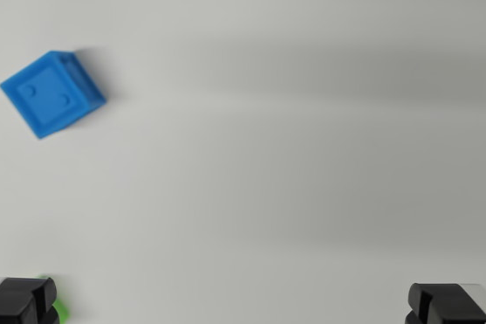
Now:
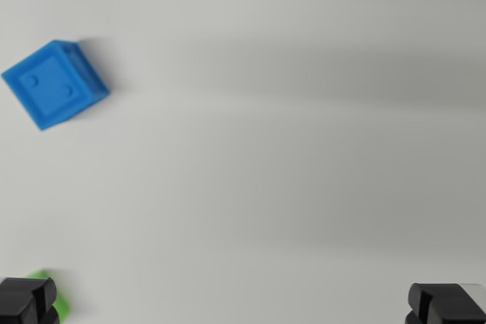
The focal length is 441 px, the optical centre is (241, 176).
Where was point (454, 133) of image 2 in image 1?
[444, 136]
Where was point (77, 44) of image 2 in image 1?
[74, 54]
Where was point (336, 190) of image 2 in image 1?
[329, 194]
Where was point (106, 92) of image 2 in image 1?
[103, 100]
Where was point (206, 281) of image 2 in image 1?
[203, 284]
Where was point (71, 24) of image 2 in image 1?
[67, 34]
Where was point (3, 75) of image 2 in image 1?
[1, 85]
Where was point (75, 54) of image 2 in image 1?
[72, 64]
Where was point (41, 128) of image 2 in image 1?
[39, 137]
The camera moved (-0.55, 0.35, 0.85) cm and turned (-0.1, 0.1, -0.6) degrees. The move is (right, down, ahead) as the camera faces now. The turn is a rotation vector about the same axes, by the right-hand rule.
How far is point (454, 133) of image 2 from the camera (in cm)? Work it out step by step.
Same point in image 1: (444, 136)
Lens distortion: small
Corrected for the turn = (444, 136) rotated by (0.1, -0.1, 0.6) degrees = (444, 137)
Parallax in x = 444 - 454 = -10 px
Pixels from centre = 444 - 241 = 203 px
Depth = (focal length · move right - pixels from centre · move ahead) / parallax = (441 · (-0.55) - 203 · 0.85) / (-10) = (-242.55 - 172.55) / (-10) = -415.1 / (-10) = 41.5 cm
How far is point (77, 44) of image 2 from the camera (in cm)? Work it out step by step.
Same point in image 1: (74, 54)
Lens distortion: small
Corrected for the turn = (74, 54) rotated by (0.1, -0.1, 0.6) degrees = (74, 51)
Parallax in y = 51 - 44 = 7 px, too small to triangulate
Depth by eye ≈ 39.8 cm
